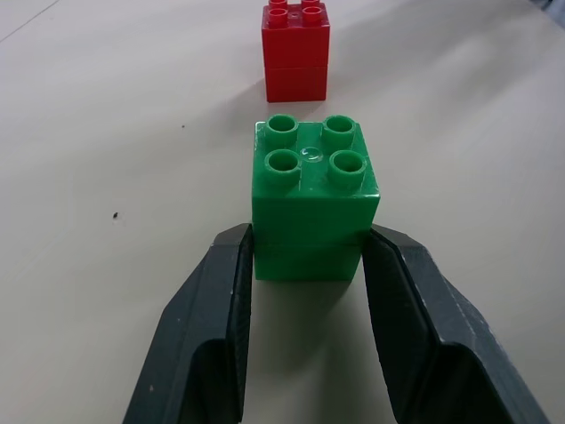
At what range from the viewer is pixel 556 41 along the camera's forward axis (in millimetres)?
196

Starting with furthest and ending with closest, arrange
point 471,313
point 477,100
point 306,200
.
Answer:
point 477,100, point 306,200, point 471,313

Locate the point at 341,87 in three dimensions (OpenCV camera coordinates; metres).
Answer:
(0.031, -0.065, 0.183)

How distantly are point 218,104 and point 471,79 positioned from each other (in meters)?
0.129

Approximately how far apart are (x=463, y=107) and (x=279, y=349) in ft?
0.455

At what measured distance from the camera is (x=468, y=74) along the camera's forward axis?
0.180 meters

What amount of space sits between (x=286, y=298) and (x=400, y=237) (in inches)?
1.40

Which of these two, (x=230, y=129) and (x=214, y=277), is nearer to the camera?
(x=214, y=277)

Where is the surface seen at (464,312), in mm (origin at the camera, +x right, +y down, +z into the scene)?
(33, 18, 63)

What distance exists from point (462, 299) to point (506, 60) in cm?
17.8

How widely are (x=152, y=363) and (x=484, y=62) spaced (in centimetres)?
21.1

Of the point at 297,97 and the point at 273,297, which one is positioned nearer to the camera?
the point at 273,297

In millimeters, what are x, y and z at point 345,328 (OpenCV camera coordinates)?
(17, 31, 93)

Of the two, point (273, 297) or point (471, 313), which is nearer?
point (471, 313)

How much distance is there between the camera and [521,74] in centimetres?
17.6

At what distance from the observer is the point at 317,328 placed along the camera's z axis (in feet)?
0.310

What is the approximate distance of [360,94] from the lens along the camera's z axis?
0.176 meters

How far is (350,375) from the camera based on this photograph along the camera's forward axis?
0.282ft

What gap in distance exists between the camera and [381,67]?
0.191 m

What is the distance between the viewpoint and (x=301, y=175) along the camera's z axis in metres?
0.090

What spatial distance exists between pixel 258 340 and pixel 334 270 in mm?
32

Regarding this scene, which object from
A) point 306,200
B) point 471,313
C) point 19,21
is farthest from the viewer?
point 19,21

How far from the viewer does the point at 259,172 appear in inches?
3.57
